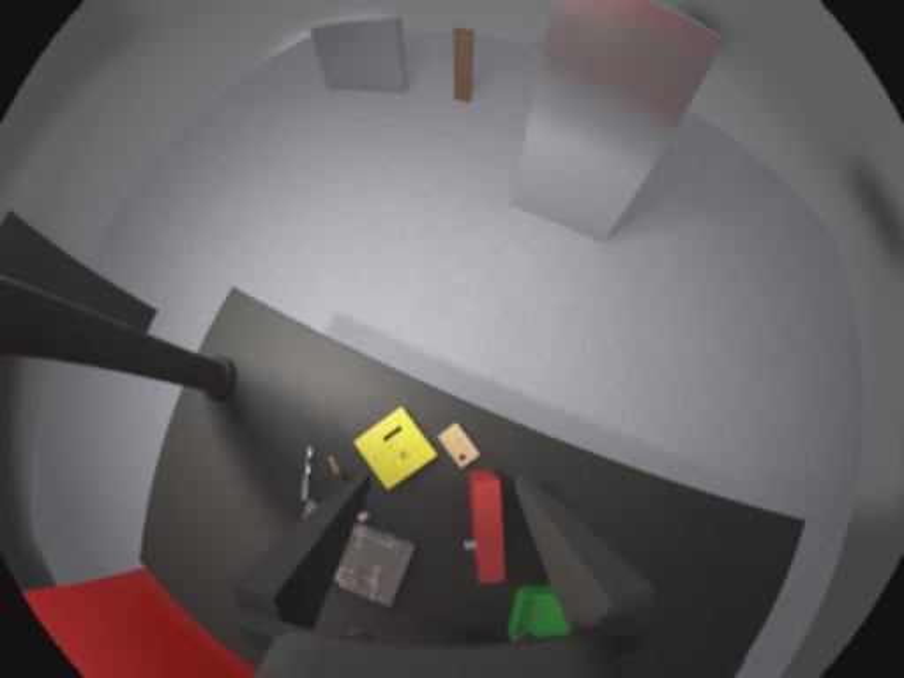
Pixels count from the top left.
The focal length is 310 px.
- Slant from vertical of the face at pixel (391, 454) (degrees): 88°
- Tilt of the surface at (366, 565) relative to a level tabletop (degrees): 0°
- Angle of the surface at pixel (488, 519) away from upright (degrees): 90°
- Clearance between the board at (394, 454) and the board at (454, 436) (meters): 0.017 metres
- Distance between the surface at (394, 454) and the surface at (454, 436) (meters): 0.095 metres
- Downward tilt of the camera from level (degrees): 73°
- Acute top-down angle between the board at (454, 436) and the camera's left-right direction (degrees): 54°
